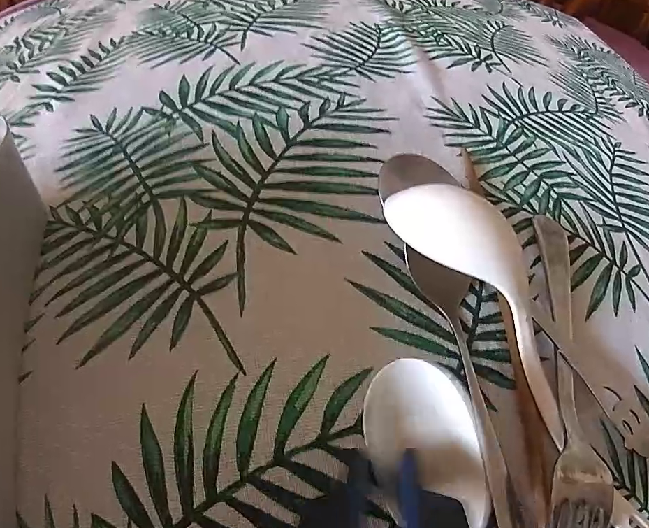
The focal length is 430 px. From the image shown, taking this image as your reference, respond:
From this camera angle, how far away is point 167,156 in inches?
7.82

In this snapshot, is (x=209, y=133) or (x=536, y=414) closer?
(x=536, y=414)

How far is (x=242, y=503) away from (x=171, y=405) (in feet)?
0.128

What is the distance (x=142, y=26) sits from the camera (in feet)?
1.002

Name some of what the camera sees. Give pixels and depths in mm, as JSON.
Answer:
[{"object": "metal fork", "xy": [576, 509], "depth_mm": 100}, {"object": "table", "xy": [258, 89], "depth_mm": 240}, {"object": "white spoon", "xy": [419, 425], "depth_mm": 124}]

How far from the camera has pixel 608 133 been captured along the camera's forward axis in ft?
0.906

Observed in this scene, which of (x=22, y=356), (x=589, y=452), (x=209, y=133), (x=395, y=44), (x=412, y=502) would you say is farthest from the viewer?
(x=395, y=44)

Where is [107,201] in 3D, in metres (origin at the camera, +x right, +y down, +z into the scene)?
(-0.100, -0.033, 0.180)

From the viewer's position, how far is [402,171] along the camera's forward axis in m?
0.180

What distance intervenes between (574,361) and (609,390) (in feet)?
0.069

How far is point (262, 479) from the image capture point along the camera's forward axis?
0.117 m

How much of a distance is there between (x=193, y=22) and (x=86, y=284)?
0.261m

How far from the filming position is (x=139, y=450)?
0.118 metres

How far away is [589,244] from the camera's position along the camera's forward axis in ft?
0.632

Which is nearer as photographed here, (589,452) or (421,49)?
(589,452)

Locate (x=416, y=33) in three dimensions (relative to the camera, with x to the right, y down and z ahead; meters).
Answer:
(0.069, -0.201, 0.325)

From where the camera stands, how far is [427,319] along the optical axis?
155 millimetres

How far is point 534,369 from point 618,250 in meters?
0.113
